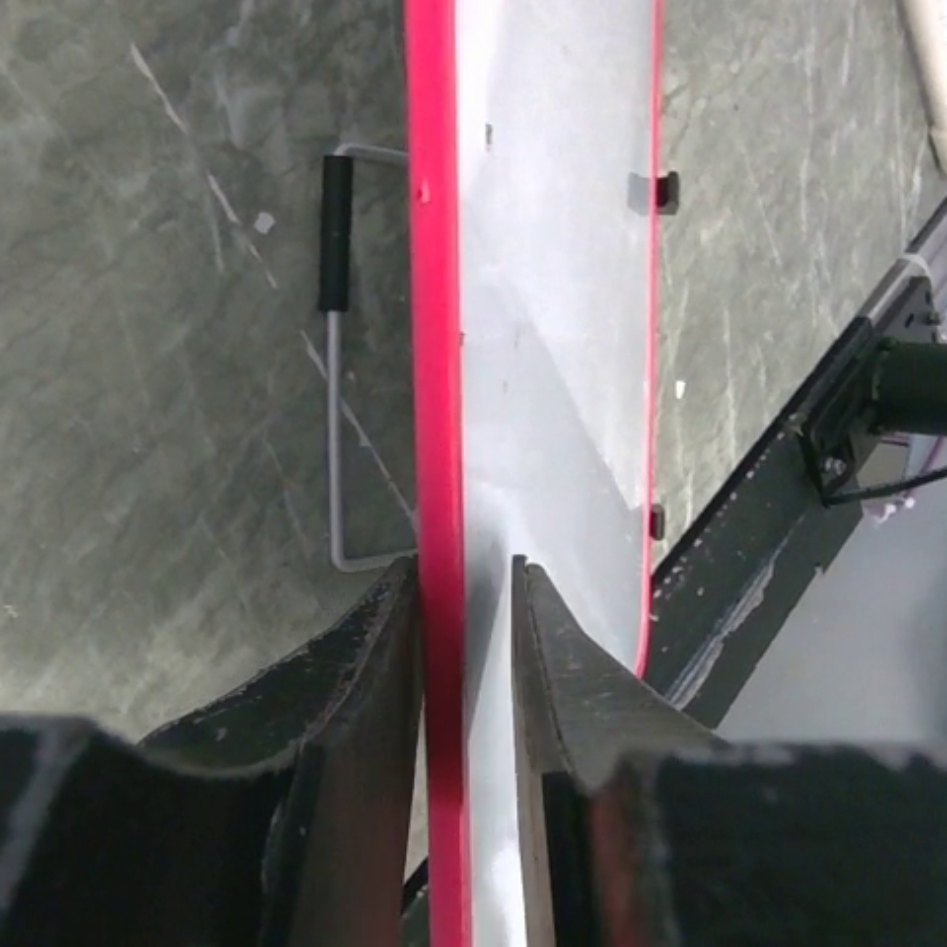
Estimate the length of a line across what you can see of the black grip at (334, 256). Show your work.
Physical size ≈ 5.3 cm
Endpoints: (332, 311), (339, 157)
Apparent size = √((339 − 332)² + (311 − 157)²) = 154 px
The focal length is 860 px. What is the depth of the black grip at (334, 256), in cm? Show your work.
Depth = focal length × physical size / apparent size = 860 × 5.3 / 154 = 29.6 cm
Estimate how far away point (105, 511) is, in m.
0.257
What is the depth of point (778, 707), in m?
0.569
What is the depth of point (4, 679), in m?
0.244
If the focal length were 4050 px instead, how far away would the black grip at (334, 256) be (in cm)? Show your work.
Depth = focal length × physical size / apparent size = 4050 × 5.3 / 154 = 139.4 cm
